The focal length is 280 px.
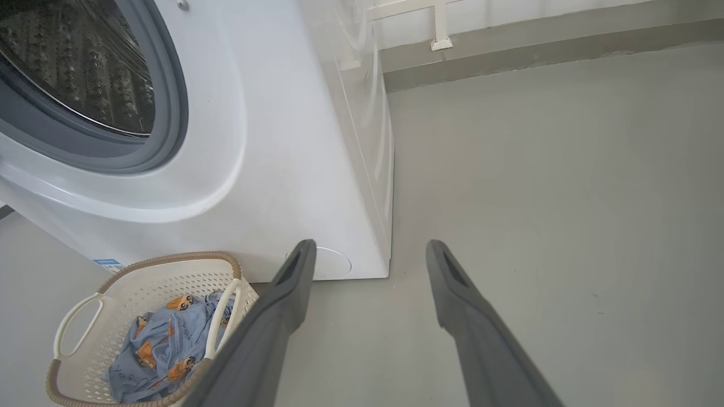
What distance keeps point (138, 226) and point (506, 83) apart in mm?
971

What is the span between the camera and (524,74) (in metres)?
0.851

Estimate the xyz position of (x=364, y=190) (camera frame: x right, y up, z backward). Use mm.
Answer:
(5, 13, -323)

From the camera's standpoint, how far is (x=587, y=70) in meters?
0.792

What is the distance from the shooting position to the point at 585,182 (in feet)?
1.700

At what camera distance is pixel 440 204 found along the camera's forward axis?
1.866 feet

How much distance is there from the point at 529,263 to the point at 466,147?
0.330 metres

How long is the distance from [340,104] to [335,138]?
32mm

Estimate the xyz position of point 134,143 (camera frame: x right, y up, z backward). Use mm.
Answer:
(-289, 75, -349)

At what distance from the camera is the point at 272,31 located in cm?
19.9

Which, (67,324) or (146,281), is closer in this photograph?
(67,324)

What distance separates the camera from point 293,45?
8.08 inches

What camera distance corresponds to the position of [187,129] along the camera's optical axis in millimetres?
298

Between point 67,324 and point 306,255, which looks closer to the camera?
point 306,255

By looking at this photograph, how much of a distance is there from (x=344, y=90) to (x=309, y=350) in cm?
37.7

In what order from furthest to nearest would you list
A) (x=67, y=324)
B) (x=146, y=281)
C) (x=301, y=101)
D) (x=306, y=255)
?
(x=146, y=281) → (x=67, y=324) → (x=301, y=101) → (x=306, y=255)

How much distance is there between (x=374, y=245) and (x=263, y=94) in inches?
9.32

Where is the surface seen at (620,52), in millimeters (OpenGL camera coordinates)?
(796, 457, -808)

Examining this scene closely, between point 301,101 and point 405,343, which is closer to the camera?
point 301,101

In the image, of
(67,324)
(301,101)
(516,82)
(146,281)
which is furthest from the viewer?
(516,82)

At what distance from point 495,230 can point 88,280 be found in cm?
96.1

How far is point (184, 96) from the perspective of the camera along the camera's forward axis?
0.882 ft

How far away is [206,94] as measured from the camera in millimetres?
263
